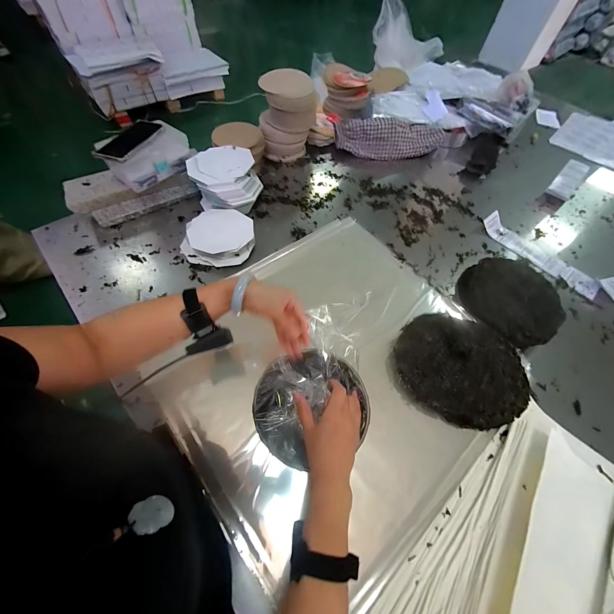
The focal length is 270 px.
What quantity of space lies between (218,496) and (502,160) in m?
1.284

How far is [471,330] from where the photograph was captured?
533 millimetres

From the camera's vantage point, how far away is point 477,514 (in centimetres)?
42.2

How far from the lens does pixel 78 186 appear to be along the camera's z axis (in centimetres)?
67.5

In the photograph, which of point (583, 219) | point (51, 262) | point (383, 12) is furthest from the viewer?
point (383, 12)

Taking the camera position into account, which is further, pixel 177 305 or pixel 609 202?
pixel 609 202

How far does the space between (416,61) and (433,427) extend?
1.828m

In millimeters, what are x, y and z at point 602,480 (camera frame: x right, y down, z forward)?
(489, 288, 452)

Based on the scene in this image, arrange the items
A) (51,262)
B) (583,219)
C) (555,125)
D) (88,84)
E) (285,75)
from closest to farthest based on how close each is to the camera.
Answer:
1. (51,262)
2. (285,75)
3. (583,219)
4. (555,125)
5. (88,84)

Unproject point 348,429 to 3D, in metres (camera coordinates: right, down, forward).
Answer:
(0.059, 0.171, 0.381)

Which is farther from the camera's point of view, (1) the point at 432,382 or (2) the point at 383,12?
(2) the point at 383,12

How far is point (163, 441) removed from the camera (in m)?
0.455

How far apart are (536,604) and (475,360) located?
12.78 inches

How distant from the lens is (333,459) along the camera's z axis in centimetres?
36.0

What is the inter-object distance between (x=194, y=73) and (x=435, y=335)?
2562mm

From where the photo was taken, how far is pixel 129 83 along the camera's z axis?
74.30 inches

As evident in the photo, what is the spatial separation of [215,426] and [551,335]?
69.4 cm

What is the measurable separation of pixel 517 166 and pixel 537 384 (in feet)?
2.642

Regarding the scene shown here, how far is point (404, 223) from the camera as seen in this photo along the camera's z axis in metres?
0.768

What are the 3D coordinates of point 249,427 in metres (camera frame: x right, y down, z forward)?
(-0.096, 0.201, 0.456)

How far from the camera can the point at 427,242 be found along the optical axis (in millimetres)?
739

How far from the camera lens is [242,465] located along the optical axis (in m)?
0.434

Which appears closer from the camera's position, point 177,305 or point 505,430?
point 177,305
